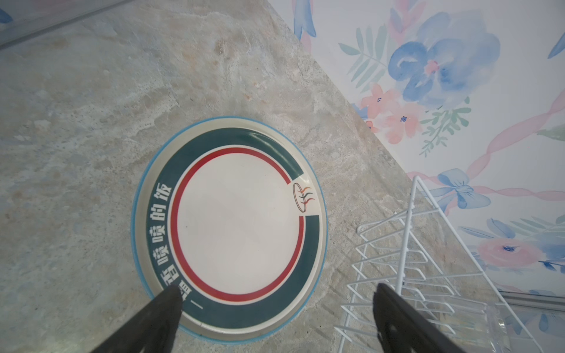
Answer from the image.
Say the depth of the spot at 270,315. Around 18.3 cm.
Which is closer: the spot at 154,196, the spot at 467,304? The spot at 154,196.
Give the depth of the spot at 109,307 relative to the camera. Around 15.3 cm.
